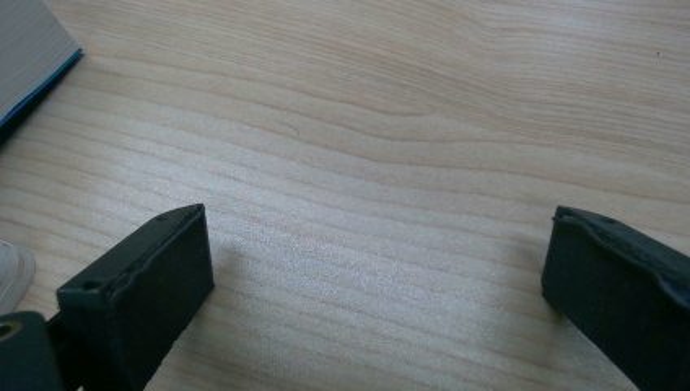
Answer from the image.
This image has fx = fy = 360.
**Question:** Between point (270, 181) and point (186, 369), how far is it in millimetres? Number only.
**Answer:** 55

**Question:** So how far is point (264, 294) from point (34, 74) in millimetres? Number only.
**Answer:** 106

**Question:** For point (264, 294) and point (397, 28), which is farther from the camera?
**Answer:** point (397, 28)

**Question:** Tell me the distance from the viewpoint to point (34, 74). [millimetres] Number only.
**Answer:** 116

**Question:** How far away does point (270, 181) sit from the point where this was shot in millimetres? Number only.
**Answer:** 109

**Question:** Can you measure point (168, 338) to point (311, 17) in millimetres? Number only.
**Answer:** 121

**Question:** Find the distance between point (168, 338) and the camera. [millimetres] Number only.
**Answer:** 68

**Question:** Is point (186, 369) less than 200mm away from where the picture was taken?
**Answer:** Yes

